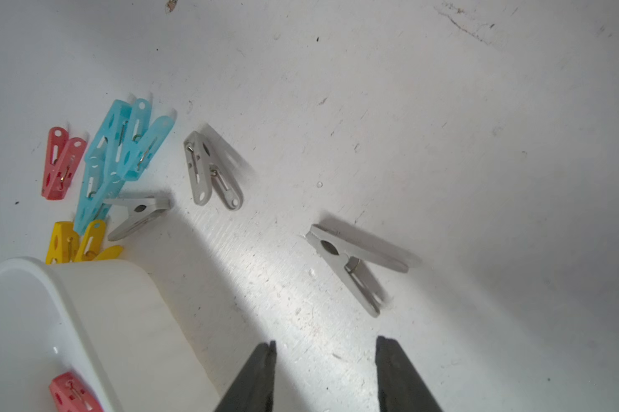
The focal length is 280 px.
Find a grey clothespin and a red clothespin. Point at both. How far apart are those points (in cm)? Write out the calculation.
Grey clothespin: pixel (344, 254), depth ~ 16.5 cm
Red clothespin: pixel (64, 150), depth ~ 23.7 cm
Difference in the image plane ~ 23.6 cm
Depth difference = 23.7 - 16.5 = 7.2 cm
Distance = sqrt(difference in the image plane**2 + depth difference**2) = sqrt(23.6**2 + 7.2**2) = 24.7 cm
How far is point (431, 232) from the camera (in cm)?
15.5
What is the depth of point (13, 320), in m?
0.198
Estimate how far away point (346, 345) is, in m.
0.165
